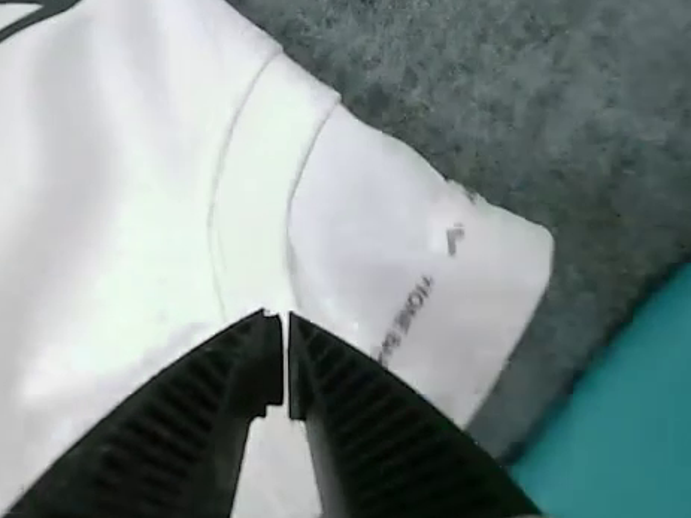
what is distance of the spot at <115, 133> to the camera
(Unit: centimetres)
Relative to the camera, the spot at <115, 133> sits at a depth of 15.4 centimeters.

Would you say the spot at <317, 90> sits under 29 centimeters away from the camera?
yes

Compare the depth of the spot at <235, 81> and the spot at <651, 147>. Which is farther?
Given the spot at <235, 81> and the spot at <651, 147>, the farther one from the lens is the spot at <651, 147>.

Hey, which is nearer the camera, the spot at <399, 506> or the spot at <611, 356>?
The spot at <399, 506> and the spot at <611, 356> differ in depth, and the closer of them is the spot at <399, 506>.

